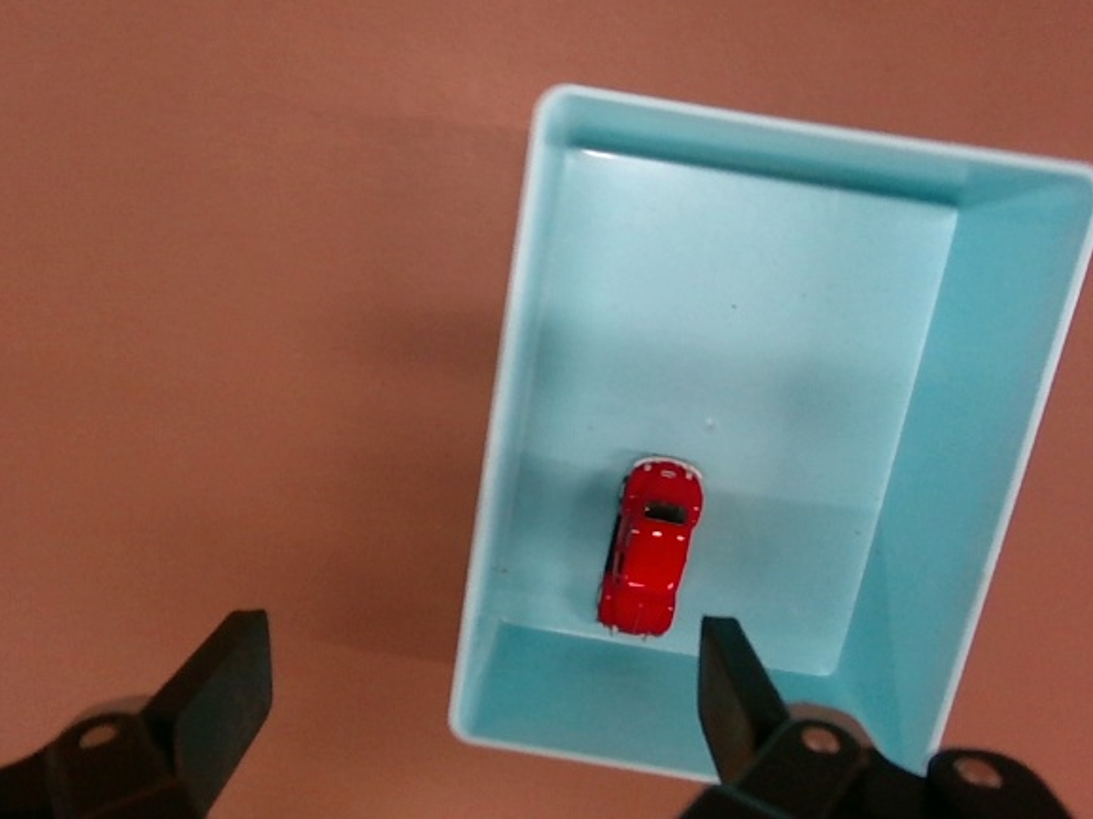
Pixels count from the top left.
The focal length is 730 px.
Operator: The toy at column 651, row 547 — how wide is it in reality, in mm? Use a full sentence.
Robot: The real-world width of the toy at column 651, row 547 is close to 44 mm.
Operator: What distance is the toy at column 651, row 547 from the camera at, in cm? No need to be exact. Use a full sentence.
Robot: Measured from the camera, the toy at column 651, row 547 is 41 cm away.
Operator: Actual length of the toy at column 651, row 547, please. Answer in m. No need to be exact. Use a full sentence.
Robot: The physical length of the toy at column 651, row 547 comes to roughly 0.11 m.
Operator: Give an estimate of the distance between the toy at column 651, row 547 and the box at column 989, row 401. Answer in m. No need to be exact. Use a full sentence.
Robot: The distance of the toy at column 651, row 547 from the box at column 989, row 401 is about 0.19 m.
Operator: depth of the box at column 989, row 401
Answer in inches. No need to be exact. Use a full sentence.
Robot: Along the camera's viewing axis, the box at column 989, row 401 is 14 in out.
